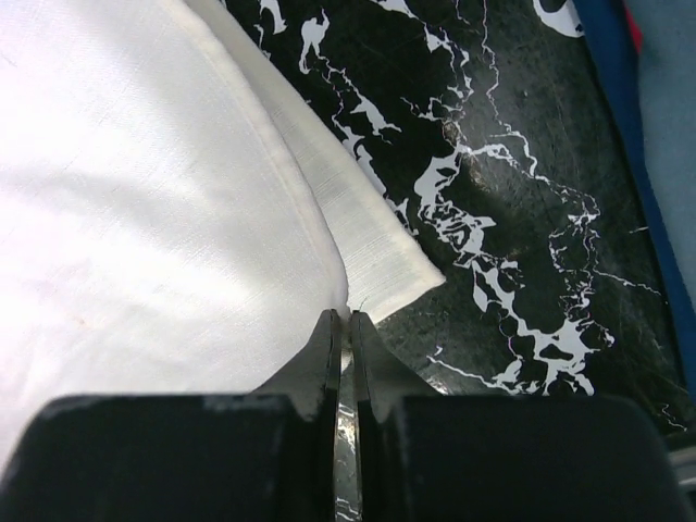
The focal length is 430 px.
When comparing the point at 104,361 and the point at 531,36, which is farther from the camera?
the point at 104,361

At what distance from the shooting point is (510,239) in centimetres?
20.1

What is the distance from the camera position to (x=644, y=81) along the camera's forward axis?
5.23 inches

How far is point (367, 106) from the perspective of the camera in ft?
0.591

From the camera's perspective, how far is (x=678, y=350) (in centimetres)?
21.9

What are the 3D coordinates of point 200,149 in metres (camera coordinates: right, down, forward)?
(-0.069, -0.053, 0.193)

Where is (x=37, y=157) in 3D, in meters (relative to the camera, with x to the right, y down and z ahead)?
(-0.154, -0.053, 0.206)

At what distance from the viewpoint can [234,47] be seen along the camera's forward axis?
173 millimetres

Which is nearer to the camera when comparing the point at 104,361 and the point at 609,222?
the point at 609,222

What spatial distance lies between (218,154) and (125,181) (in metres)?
0.053

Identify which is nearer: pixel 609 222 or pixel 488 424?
pixel 488 424

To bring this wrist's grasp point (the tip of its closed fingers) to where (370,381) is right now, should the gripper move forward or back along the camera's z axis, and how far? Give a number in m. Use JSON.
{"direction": "back", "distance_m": 0.064}

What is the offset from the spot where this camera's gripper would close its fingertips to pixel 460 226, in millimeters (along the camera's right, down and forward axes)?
(53, -38, 52)

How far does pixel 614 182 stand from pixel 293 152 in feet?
0.463

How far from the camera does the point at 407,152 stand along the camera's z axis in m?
0.187

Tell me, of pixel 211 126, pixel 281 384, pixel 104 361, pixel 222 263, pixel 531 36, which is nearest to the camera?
pixel 281 384

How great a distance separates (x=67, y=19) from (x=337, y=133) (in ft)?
0.392

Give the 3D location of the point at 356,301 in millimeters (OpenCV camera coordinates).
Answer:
(2, 19, 223)

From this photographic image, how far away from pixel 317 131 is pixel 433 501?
6.91 inches

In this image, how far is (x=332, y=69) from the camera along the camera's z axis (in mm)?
175

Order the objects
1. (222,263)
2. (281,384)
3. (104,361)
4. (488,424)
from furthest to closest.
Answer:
(104,361)
(222,263)
(281,384)
(488,424)

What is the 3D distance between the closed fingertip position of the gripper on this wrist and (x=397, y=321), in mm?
86

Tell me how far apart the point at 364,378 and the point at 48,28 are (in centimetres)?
19.9

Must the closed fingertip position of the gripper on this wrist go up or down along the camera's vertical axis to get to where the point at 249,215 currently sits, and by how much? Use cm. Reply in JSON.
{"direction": "up", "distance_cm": 4.3}

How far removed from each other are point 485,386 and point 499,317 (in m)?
0.049

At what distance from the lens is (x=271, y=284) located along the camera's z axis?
22.0 cm

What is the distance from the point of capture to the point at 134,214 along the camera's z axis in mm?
215
